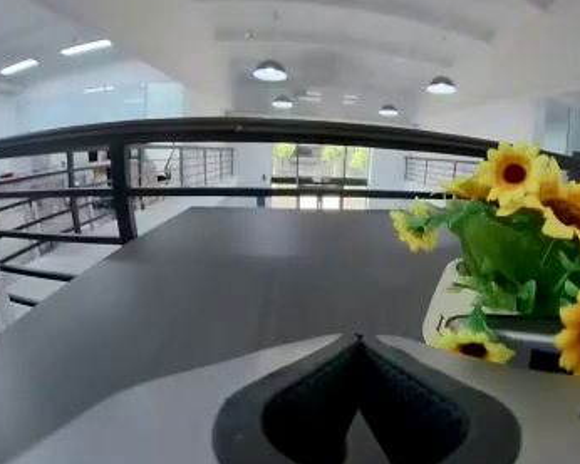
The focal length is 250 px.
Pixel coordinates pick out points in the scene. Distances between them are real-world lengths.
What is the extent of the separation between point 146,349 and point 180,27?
4.89 m

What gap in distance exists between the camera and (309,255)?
457 millimetres

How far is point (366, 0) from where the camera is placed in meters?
3.07

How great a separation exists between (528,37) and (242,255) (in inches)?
217.13

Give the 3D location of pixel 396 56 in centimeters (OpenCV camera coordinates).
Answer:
(218.7, -393.4, 450.4)

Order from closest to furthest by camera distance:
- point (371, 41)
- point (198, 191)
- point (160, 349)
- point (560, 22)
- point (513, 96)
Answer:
point (160, 349) → point (198, 191) → point (560, 22) → point (513, 96) → point (371, 41)

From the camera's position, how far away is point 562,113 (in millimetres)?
2639

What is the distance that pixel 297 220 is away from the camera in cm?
67.9

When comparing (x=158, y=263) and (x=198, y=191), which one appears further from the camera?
(x=198, y=191)

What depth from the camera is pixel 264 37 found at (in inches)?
176.87

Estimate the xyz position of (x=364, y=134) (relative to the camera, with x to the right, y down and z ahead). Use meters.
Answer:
(0.223, -0.304, 0.727)

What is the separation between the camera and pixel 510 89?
3075 millimetres

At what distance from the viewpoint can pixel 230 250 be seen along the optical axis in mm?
478

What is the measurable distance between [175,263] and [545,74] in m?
5.23

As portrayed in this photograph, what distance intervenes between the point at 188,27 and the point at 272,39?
5.730 feet

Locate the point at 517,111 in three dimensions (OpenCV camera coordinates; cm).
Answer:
(397.5, -217.2, 306.6)

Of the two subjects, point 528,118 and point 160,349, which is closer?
point 160,349

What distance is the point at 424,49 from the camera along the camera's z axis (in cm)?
405.8

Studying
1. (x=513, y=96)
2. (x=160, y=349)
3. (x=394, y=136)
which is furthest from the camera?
(x=513, y=96)

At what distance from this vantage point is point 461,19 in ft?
9.36

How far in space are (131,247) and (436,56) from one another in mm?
6367

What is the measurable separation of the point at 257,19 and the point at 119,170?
481.6 cm

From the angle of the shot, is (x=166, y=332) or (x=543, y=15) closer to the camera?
(x=166, y=332)
